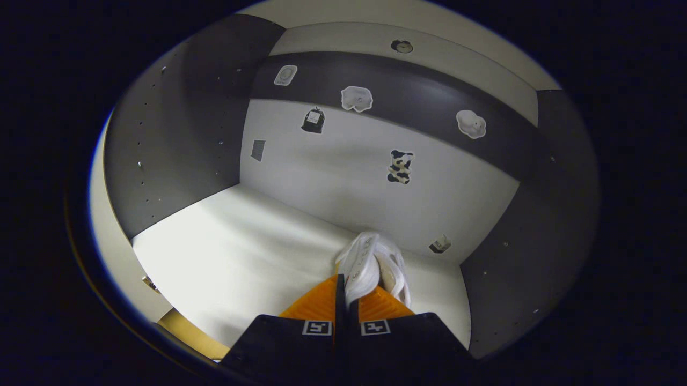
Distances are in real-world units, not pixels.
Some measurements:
Q: distance between the spot at (415,194) and the spot at (247,177)? No need to be exact. Tell me briefly.

Estimated: 313 millimetres.

Depth reading at the spot at (302,135)? No need to be exact. Tell me briefly.

Around 239 millimetres.

Which is closer: the spot at (247,177), the spot at (435,89)? Tell me briefly.

the spot at (435,89)

